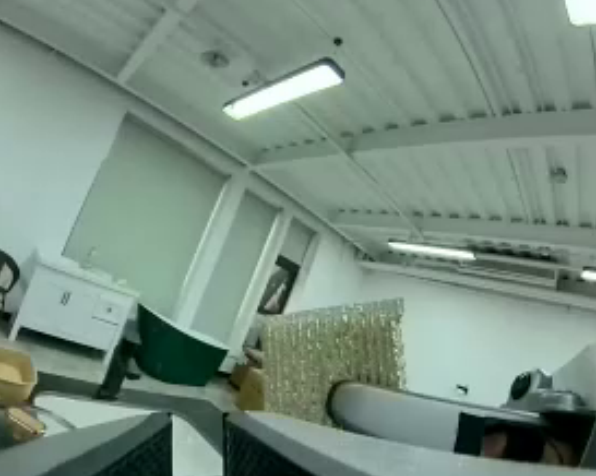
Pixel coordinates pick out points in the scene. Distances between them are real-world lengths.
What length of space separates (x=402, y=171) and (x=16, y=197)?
3.886 metres

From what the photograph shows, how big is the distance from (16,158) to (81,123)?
0.761m

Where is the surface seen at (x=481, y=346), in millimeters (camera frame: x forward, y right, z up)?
(4543, 2652, -1470)

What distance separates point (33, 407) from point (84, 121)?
3224mm

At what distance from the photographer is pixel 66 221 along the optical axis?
2.720 m

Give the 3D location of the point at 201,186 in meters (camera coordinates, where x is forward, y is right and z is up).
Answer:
(3.904, -1.157, 0.646)

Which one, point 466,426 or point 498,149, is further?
point 498,149

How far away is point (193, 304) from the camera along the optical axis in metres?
3.849

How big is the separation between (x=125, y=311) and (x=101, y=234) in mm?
886

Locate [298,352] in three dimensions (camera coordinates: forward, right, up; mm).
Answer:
(205, 2, -72)

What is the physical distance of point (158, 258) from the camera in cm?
353.3

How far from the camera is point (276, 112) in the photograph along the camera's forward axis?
10.569 feet

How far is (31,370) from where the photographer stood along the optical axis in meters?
0.540

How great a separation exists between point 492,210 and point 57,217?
463.1 centimetres

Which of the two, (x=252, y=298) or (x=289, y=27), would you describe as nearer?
(x=289, y=27)

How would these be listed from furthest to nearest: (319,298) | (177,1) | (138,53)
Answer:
(319,298), (138,53), (177,1)

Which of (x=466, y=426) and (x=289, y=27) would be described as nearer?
(x=466, y=426)

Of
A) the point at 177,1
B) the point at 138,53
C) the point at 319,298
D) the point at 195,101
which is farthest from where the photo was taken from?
the point at 319,298

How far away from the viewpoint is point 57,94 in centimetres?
254.1

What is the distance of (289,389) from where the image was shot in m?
0.198

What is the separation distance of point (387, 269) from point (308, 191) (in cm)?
197.8

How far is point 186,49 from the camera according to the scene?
2.485m

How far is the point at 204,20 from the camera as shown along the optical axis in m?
2.115
